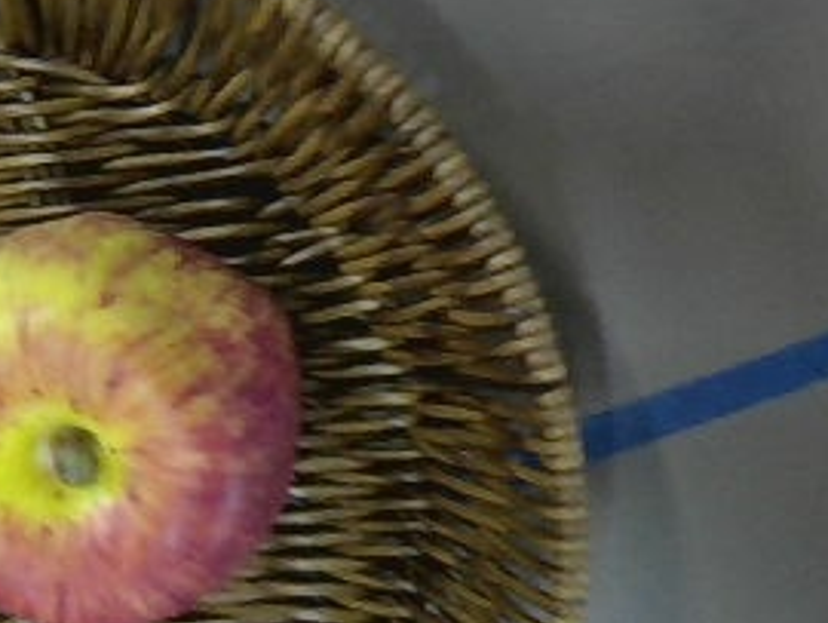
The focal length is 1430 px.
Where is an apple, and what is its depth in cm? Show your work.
Pixel: (102, 406)
Edge pixels: (20, 614), (174, 240)
Size in pixels = √((174 − 20)² + (614 − 240)²) = 404 px
Actual size ≈ 7.5 cm
Distance from the camera = focal length × actual size / size in pixels = 1430 × 7.5 / 404 = 26.5 cm
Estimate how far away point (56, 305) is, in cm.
24.9
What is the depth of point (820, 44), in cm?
31.1
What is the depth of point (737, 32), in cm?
30.9
